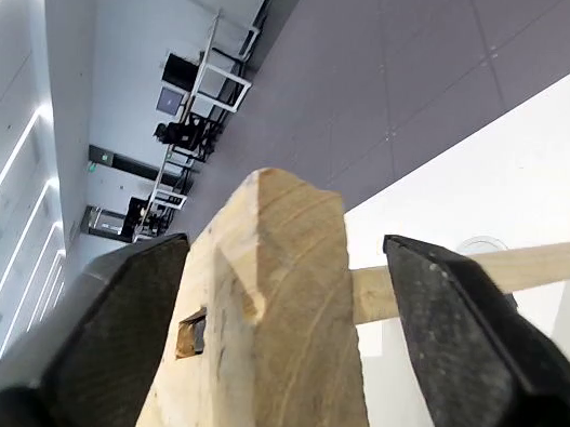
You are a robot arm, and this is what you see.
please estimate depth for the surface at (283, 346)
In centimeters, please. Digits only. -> 7.4
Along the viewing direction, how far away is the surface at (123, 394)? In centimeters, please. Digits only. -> 6.5
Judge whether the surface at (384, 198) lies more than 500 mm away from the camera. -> No
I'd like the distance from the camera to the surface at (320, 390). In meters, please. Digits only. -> 0.074
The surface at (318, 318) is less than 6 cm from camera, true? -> No
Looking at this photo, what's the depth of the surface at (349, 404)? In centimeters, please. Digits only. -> 7.6
